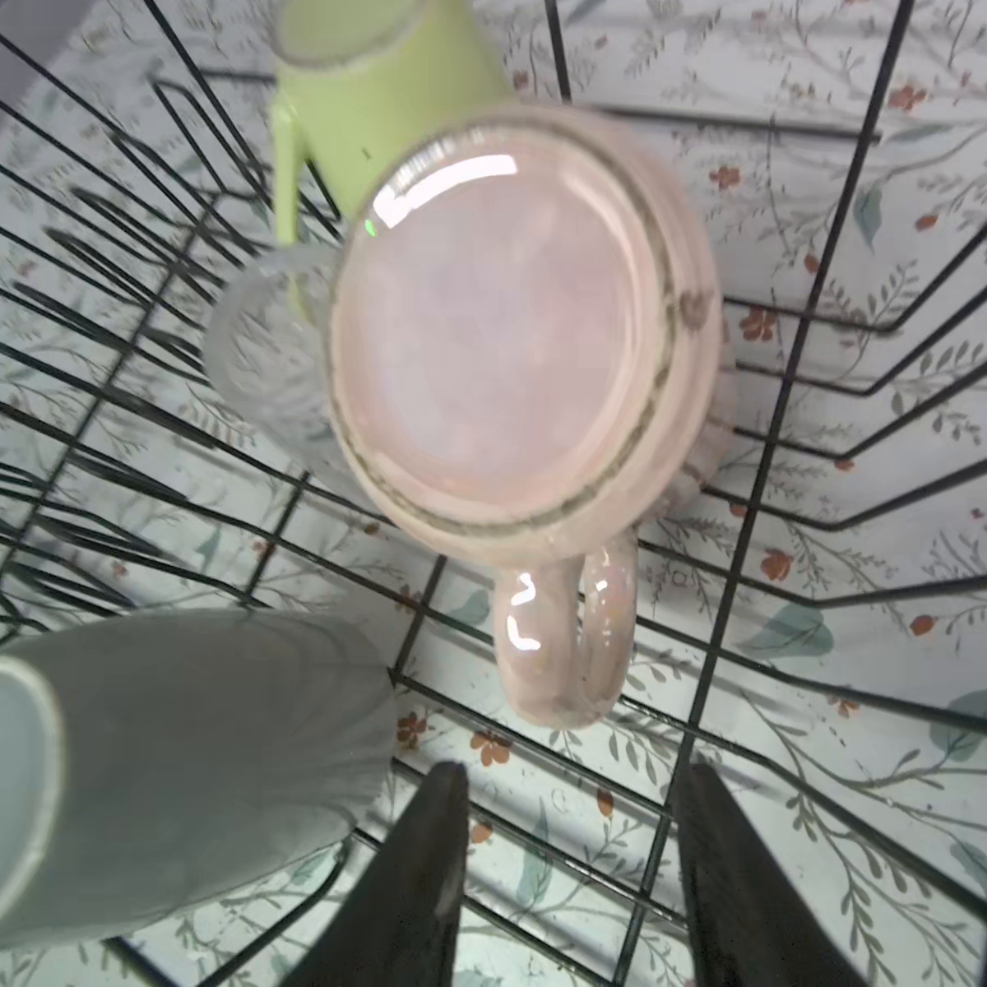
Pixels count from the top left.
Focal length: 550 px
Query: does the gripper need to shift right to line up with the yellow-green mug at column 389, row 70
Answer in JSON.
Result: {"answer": false}
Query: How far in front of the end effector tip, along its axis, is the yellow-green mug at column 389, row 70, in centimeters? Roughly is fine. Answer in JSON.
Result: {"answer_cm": 13}
